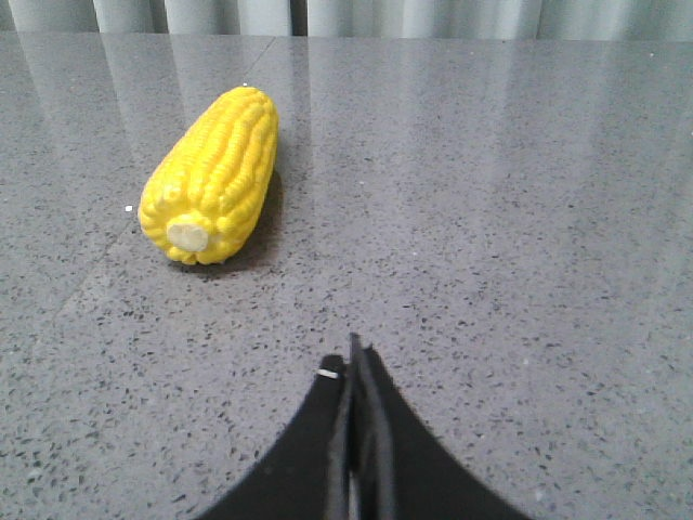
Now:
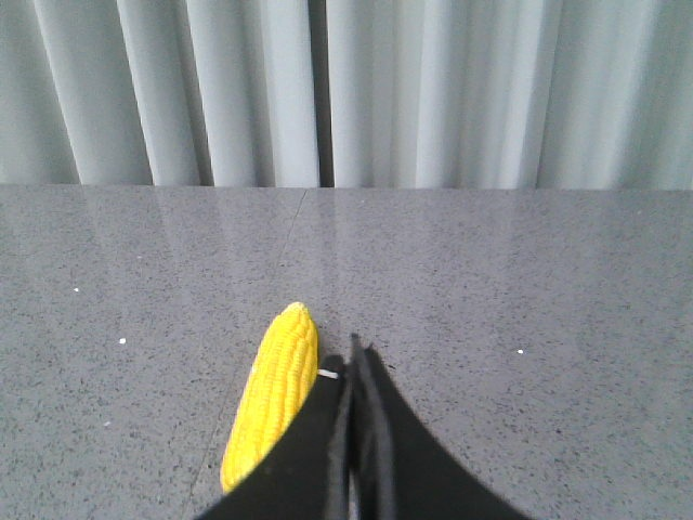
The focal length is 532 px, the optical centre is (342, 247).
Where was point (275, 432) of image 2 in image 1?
[213, 162]
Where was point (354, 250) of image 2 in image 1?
[329, 80]
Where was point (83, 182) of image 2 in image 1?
[19, 29]
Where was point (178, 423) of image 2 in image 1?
[97, 199]
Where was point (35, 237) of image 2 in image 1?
out of view
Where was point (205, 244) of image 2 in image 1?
[152, 73]
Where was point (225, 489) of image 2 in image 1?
[143, 226]
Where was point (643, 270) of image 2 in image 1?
[662, 94]
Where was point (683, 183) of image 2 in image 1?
out of view
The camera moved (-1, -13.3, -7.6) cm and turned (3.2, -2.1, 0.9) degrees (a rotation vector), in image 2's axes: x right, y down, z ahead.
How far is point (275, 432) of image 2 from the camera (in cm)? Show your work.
Same point in image 1: (213, 162)
Lens distortion: small
With the camera's turn undone = (213, 162) rotated by (-3.2, 2.1, -0.9) degrees = (233, 195)
Shift in y = 195 - 432 = -237 px
Pixels from centre = 195 - 247 = -52 px
Depth = (focal length * move down - pixels from centre * move ahead) / shift = (532 * (-13.3) - (-52) * (-7.6)) / (-237) = (-7075.6 - 395.2) / (-237) = -7470.8 / (-237) = 31.5 cm
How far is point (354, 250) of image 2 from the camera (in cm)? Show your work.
Same point in image 1: (329, 80)
Lens distortion: small
With the camera's turn undone = (329, 80) rotated by (-3.2, 2.1, -0.9) degrees = (346, 112)
Shift in y = 112 - 250 = -138 px
Pixels from centre = 112 - 247 = -135 px
Depth = (focal length * move down - pixels from centre * move ahead) / shift = (532 * (-13.3) - (-135) * (-7.6)) / (-138) = (-7075.6 - 1026) / (-138) = -8101.6 / (-138) = 58.7 cm
